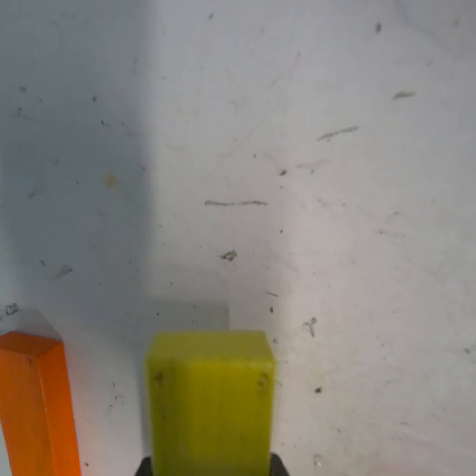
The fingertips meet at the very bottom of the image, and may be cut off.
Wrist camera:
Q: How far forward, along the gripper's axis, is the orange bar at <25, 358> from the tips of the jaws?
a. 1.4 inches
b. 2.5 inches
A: a
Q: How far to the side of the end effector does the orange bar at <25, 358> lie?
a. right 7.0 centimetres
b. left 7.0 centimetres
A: b
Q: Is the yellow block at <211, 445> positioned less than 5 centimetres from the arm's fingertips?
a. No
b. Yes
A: b
